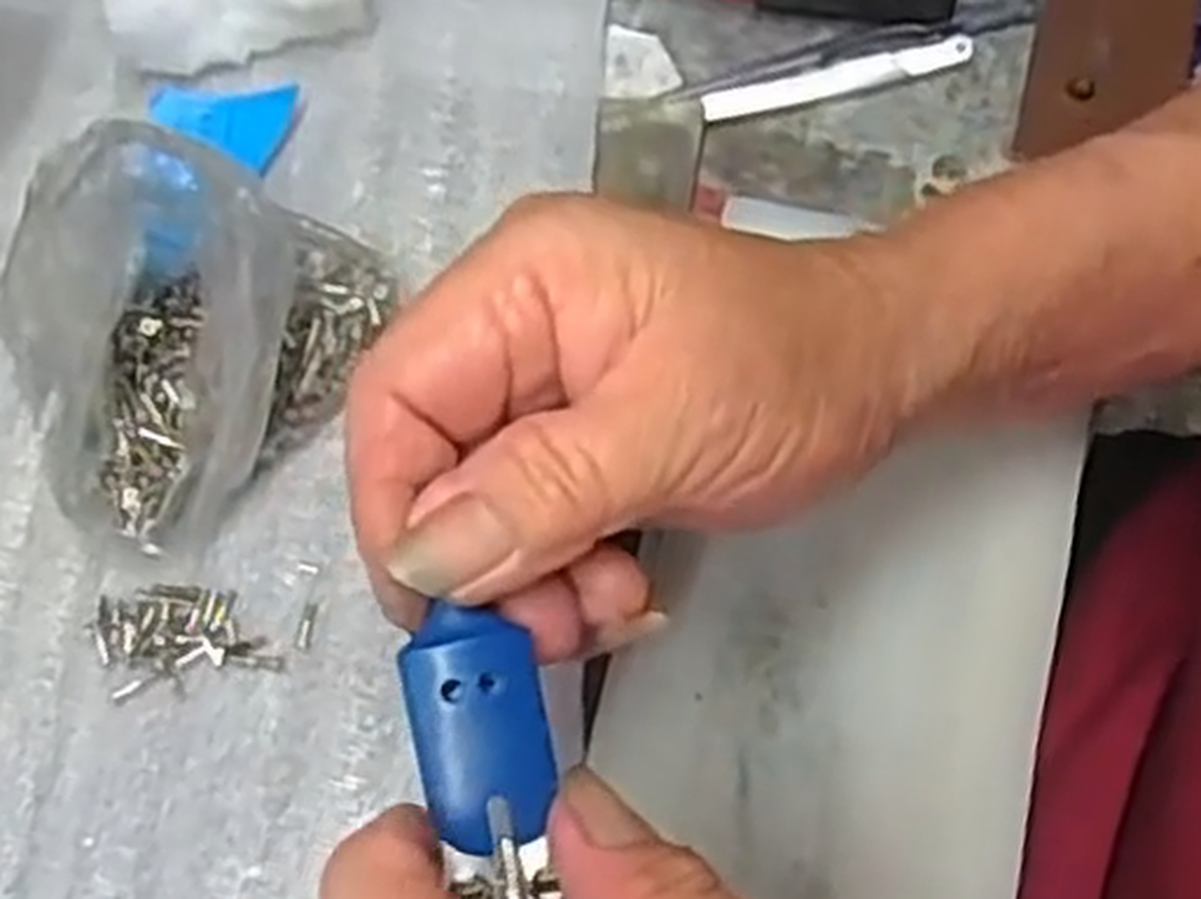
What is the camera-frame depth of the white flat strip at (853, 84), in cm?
35.3
